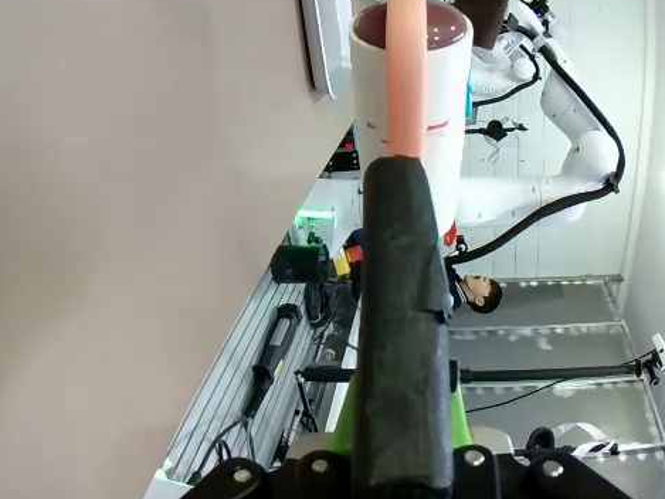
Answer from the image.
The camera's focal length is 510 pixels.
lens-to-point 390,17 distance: 13.9 cm
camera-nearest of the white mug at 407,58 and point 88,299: the white mug at 407,58
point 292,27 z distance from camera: 68.2 cm
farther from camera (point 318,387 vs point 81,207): point 318,387
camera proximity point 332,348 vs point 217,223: point 217,223
